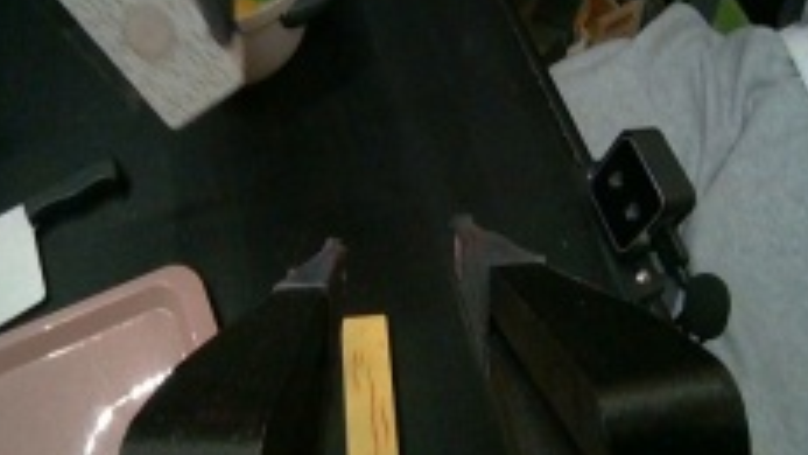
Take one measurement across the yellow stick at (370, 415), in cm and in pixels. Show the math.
Physical size: about 2.7 cm
Edges: (344, 417), (396, 414)
Size in the image = sqrt((396 - 344)^2 + (417 - 414)^2) = 52 px
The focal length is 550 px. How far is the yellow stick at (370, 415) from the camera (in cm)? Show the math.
Distance = focal length * physical size / size in the image = 550 * 2.7 / 52 = 28.6 cm
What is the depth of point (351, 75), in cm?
39.9
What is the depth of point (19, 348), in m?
0.296
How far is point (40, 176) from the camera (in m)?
0.351
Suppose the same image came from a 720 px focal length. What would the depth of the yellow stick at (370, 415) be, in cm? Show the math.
Distance = focal length * physical size / size in the image = 720 * 2.7 / 52 = 37.4 cm
